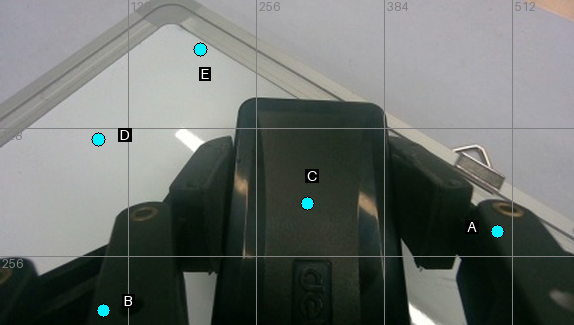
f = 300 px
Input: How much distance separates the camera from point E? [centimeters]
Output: 14.1 cm
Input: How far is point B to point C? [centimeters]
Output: 4.9 cm
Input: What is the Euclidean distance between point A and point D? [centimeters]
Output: 13.6 cm
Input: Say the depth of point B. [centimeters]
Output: 4.5 cm
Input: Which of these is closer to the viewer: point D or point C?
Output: Point C
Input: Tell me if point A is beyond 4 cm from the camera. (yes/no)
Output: Yes
